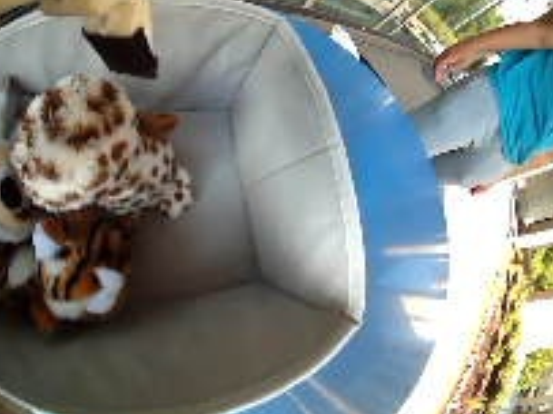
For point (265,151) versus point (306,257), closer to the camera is point (306,257).
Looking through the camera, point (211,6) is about 9.8 cm away.
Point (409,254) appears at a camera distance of 38.7 cm.
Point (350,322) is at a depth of 10.4 cm.
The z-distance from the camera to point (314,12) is 120.6 cm.
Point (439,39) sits 271.1 cm from the camera.
